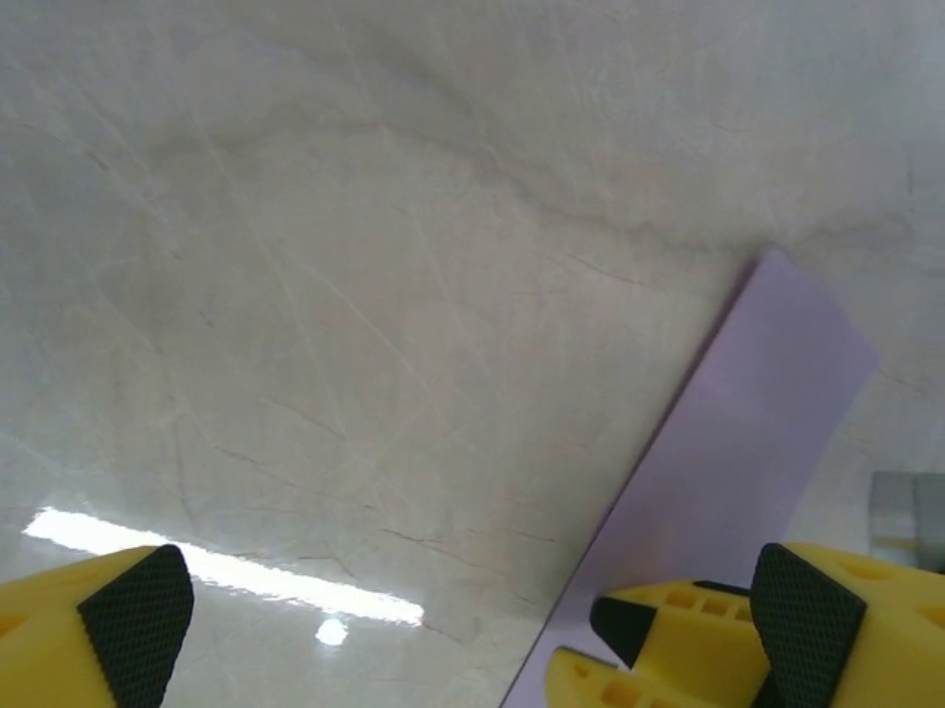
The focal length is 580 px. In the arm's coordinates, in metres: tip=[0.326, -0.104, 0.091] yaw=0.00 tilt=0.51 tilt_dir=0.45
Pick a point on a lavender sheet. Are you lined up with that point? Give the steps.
Lavender sheet: pixel (713, 493)
Where the gripper would land: (344, 428)
Offset right in the picture ≈ 0.144 m
Offset up in the picture ≈ -0.051 m
Picture right, in the arm's axes = (cos(yaw), sin(yaw)) = (cos(0.00), sin(0.00)) = (1.000, 0.000)
Picture up, in the arm's axes = (-sin(yaw), cos(yaw)) = (0.000, 1.000)
Move = offset right * picture right + offset up * picture up = 0.144 * (1.000, 0.000) + (-0.051) * (0.000, 1.000) = (0.144, -0.051) m
Target = tip + move = (0.326, -0.104) + (0.144, -0.051) = (0.470, -0.155) m
Length of the move = sqrt(0.144^2 + (-0.051)^2) = 0.153 m
Lined up (within 0.02 m)? 0.153 >= 0.02, so no
